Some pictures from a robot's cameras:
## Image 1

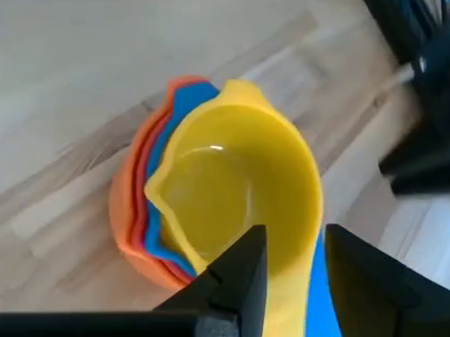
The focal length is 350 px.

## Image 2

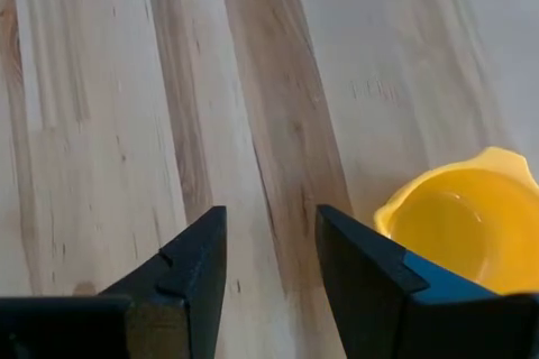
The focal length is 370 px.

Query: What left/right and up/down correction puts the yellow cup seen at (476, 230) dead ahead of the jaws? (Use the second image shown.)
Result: right: 10.7 cm, then down: 4.2 cm
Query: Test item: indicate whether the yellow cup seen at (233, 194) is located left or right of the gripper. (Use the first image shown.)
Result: left
